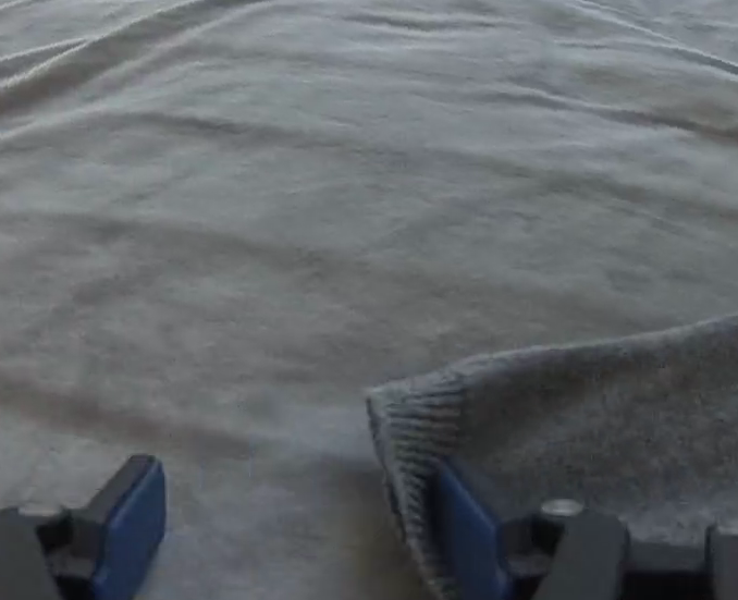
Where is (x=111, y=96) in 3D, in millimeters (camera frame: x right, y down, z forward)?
(-97, -78, 292)

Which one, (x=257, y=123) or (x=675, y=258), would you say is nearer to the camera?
(x=675, y=258)

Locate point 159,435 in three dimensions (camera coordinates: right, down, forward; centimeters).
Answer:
(-4.6, 3.0, 17.6)

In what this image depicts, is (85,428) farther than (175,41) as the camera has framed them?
No

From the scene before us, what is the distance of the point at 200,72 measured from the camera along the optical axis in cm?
30.3

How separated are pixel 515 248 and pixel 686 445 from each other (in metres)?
0.078

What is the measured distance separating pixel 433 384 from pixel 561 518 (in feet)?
0.235

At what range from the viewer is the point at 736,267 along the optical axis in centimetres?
22.8

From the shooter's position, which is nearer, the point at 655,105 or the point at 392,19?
the point at 655,105

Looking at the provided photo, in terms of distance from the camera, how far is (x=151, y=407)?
0.595ft

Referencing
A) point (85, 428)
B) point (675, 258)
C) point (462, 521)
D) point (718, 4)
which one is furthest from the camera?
point (718, 4)

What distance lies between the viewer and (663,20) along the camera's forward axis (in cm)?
37.2

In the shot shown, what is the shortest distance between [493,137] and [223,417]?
14.5 centimetres

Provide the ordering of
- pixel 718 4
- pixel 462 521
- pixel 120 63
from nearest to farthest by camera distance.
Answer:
1. pixel 462 521
2. pixel 120 63
3. pixel 718 4

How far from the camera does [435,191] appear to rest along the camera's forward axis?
0.249m

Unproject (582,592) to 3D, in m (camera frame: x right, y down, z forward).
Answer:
(0.023, 0.031, 0.082)

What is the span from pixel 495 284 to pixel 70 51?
212 mm

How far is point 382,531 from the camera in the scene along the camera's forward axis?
0.524 feet

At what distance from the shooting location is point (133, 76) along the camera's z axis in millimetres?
305

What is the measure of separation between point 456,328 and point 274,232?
0.202 feet

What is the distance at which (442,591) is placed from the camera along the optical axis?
0.475 ft

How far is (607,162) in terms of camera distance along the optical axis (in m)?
0.266

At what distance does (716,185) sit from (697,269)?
51mm
